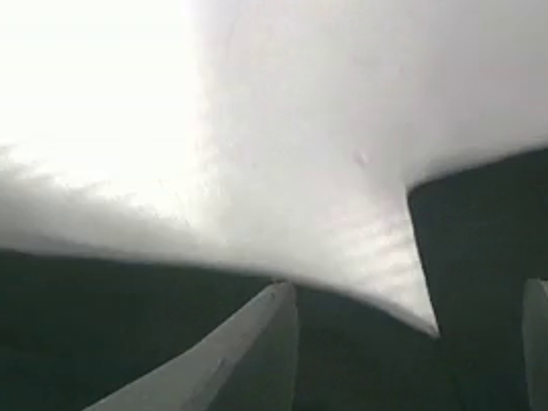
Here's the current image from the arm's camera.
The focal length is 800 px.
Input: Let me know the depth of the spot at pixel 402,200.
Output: About 186 millimeters
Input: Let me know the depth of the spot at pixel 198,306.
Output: About 194 millimeters
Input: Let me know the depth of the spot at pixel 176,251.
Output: About 197 millimeters
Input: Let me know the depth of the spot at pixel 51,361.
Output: About 182 millimeters
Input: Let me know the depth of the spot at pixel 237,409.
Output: About 99 millimeters
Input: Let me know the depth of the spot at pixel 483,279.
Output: About 184 millimeters
